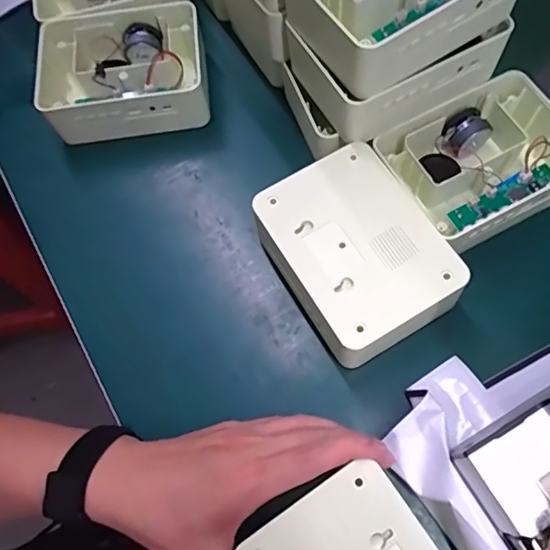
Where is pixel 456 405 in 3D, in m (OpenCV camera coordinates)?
(0.132, 0.095, 0.366)

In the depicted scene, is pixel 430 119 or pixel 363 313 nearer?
pixel 363 313

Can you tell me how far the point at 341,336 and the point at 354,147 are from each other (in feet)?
0.49

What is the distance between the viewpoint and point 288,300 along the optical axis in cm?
40.3

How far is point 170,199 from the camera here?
17.67 inches

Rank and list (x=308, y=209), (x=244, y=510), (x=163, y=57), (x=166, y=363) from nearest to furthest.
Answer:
1. (x=244, y=510)
2. (x=308, y=209)
3. (x=166, y=363)
4. (x=163, y=57)

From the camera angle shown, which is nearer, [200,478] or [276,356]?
[200,478]

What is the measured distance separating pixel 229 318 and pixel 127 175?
172mm

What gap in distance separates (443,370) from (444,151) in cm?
18.6

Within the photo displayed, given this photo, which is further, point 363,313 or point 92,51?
point 92,51

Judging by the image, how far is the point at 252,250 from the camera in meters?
0.42

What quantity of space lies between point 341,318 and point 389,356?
0.06 meters

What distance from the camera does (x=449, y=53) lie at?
1.191 ft

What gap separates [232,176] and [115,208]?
10.8 cm

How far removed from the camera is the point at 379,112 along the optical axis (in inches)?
14.68

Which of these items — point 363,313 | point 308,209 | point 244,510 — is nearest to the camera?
point 244,510

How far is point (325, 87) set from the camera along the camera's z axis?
14.95 inches

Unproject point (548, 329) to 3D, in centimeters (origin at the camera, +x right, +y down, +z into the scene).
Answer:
(20.2, 4.1, 37.1)

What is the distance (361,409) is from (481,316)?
0.11m

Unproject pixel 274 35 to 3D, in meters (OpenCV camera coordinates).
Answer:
(0.000, -0.189, 0.406)

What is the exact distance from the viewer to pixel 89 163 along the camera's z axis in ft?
1.60

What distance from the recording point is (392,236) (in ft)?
1.17

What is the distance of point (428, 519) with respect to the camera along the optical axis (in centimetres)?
33.9
